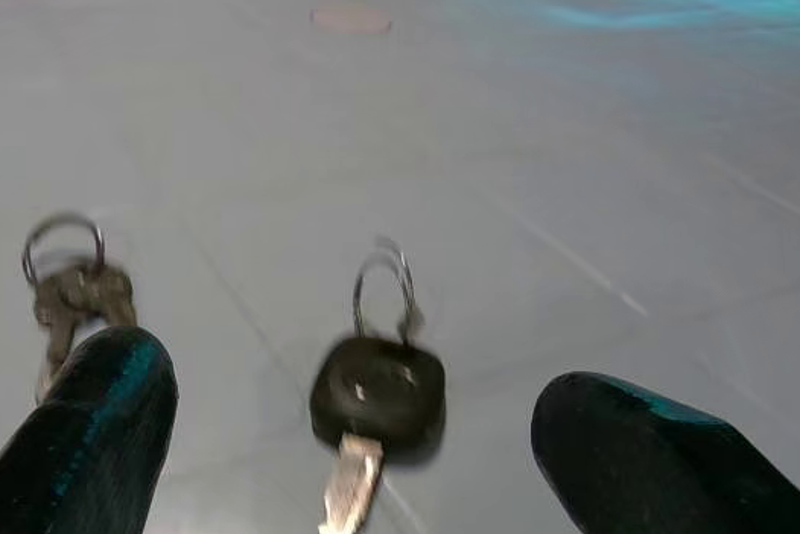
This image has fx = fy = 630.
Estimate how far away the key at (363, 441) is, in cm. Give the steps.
True span ≈ 3.1 cm
Endpoints: (320, 439), (434, 446)
Span in pixels = √((434 - 320)² + (446 - 439)²) = 114 px
Distance = focal length × true span / span in pixels = 630 × 3.1 / 114 = 17.1 cm
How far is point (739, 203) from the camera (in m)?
0.26
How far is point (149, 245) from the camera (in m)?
0.22
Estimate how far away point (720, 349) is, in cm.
20.1
